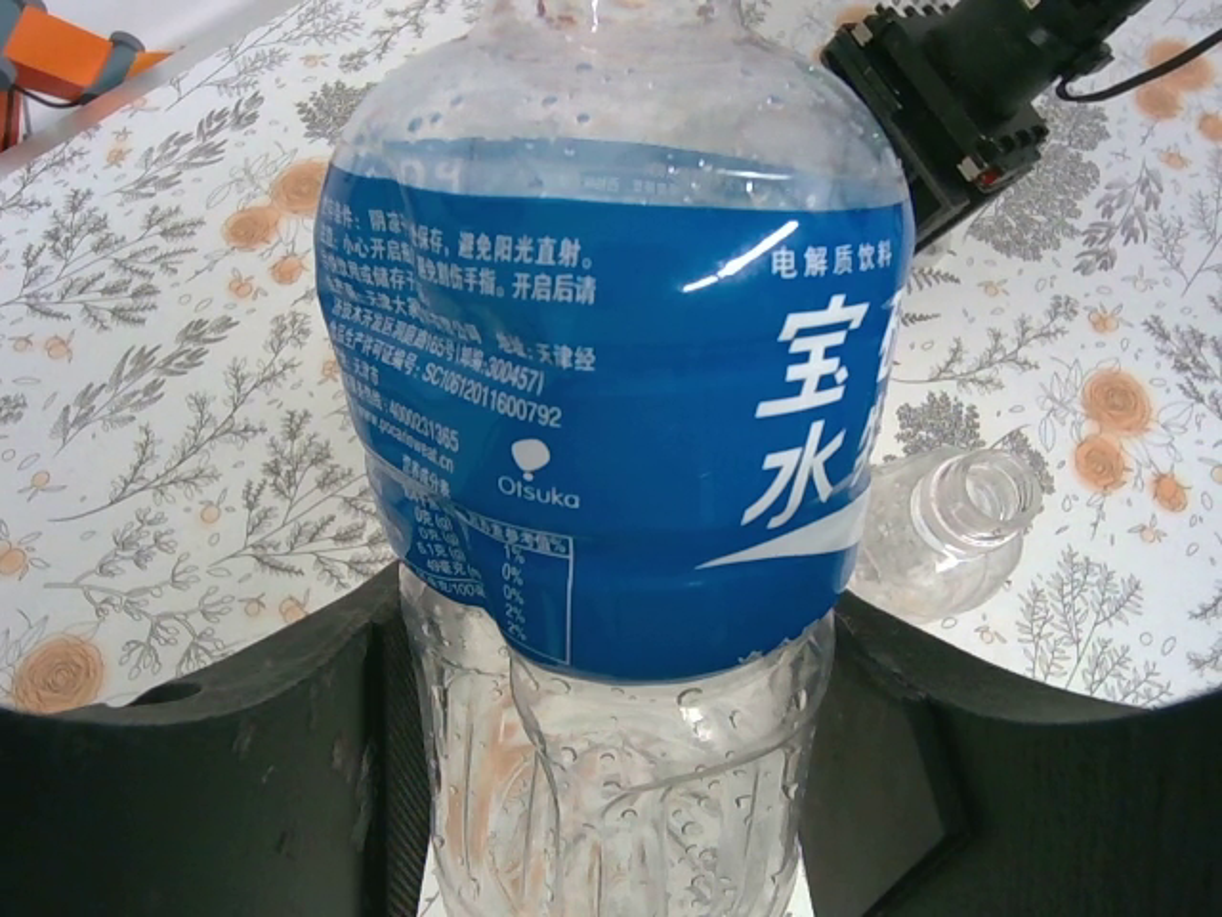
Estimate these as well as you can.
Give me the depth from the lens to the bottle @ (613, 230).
~2 in.
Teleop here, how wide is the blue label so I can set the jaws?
~2 in.
